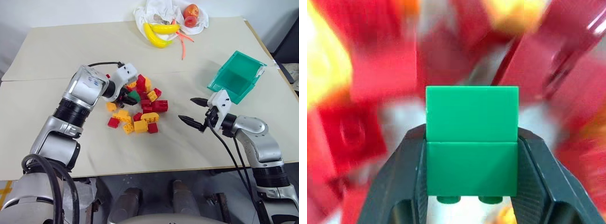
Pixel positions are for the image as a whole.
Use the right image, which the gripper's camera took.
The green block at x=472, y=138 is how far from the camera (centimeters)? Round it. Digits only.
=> 8
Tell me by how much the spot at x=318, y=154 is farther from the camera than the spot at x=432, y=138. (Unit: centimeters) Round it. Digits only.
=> 2
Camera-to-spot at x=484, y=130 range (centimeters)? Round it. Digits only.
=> 8
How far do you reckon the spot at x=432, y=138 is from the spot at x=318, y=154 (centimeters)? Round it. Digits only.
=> 6
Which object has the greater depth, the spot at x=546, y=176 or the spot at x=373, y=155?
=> spot at x=373, y=155
